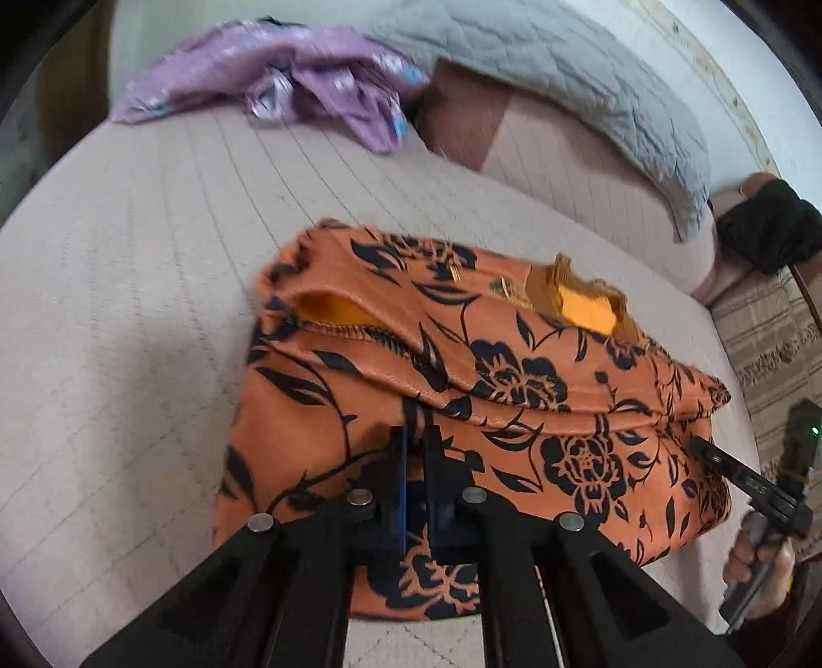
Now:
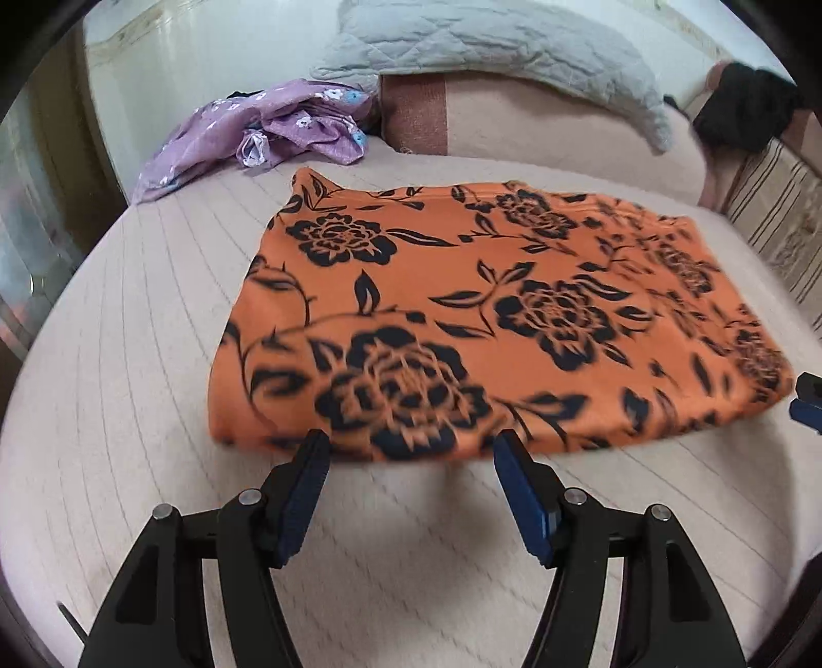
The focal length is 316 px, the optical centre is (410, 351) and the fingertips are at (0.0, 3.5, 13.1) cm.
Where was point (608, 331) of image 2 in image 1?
[621, 484]
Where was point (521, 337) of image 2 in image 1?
[563, 494]
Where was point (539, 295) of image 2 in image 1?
[577, 438]
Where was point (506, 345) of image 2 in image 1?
[551, 500]
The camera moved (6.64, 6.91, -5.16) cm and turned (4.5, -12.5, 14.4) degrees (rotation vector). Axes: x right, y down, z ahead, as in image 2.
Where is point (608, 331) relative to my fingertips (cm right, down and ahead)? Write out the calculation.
Match in image 1: (621, 484)
Lens distortion: too large to triangulate
Depth by eye ≈ 15.3 cm
Right of the camera ≈ 11.1 cm
Down from the camera ≈ -1.2 cm
From the fingertips = (right, down, depth) − fingertips = (11.1, -1.2, 15.3) − (0.0, 3.5, 13.1) = (11.1, -4.7, 2.2) cm
Would closing now pinch that exact spot? no
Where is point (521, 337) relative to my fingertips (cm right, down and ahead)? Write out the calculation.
Match in image 1: (563, 494)
Lens distortion: too large to triangulate
Depth by eye ≈ 14.9 cm
Right of the camera ≈ 5.4 cm
Down from the camera ≈ -0.7 cm
From the fingertips = (right, down, depth) − fingertips = (5.4, -0.7, 14.9) − (0.0, 3.5, 13.1) = (5.4, -4.2, 1.8) cm
Would closing now pinch that exact spot? no
